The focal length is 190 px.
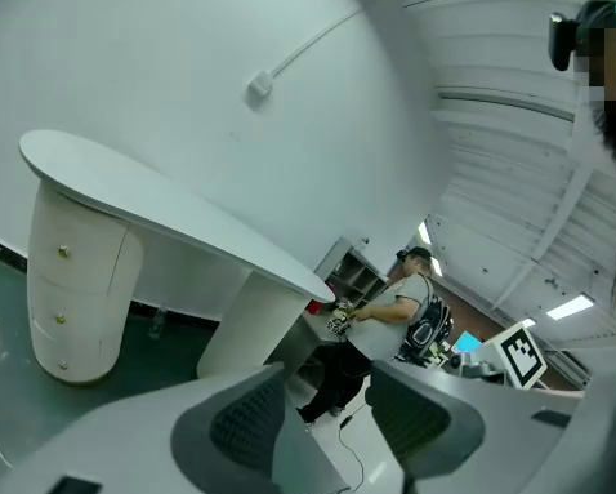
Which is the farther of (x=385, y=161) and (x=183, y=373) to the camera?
(x=385, y=161)

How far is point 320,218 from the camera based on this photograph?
4.348ft

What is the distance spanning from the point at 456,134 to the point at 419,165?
702 mm

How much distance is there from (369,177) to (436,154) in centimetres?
106.3

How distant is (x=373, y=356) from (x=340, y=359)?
217mm

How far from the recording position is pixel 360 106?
1119 millimetres

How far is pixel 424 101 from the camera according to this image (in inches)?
53.79

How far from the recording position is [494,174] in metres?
1.616

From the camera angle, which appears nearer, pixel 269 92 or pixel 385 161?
pixel 269 92

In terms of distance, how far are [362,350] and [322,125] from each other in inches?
53.81

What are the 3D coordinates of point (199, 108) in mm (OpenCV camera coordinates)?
(-486, -615, 726)

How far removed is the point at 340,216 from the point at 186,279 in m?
1.084

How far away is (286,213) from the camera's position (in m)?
1.181

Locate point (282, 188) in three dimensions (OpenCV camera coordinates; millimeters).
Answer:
(-146, -334, 1107)

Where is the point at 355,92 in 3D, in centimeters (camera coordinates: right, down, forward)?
(27.7, -99.4, 105.6)

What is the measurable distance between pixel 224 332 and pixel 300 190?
87.5cm

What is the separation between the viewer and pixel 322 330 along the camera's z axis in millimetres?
1267

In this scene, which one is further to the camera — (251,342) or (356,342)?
(356,342)

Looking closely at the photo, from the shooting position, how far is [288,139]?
100.0 centimetres

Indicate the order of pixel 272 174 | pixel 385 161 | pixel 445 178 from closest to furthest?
pixel 272 174
pixel 385 161
pixel 445 178

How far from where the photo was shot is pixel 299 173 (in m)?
1.121

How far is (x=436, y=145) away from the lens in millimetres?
1681

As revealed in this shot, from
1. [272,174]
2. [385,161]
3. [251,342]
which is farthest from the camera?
[385,161]
